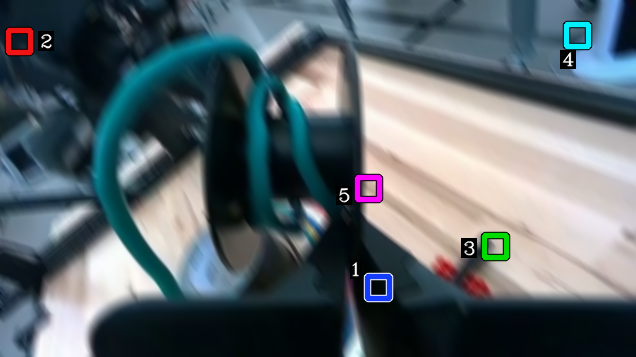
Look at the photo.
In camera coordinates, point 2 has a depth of 227 mm.
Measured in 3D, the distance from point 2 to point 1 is 300 mm.
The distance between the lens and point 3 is 288 mm.
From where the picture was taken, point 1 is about 69 mm away.
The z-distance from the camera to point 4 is 1421 mm.
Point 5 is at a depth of 394 mm.
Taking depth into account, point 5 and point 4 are 1633 mm apart.
